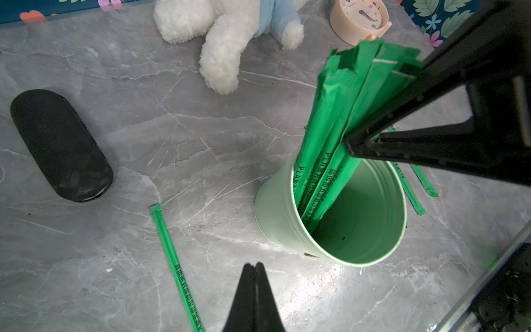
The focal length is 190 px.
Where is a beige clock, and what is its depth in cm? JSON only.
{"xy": [358, 17], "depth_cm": 41.8}
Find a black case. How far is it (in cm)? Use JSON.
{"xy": [70, 160], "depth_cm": 23.0}
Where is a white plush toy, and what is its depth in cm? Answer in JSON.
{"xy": [235, 21], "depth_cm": 28.8}
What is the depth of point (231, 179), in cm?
29.3
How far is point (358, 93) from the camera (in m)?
0.10
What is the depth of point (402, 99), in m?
0.09
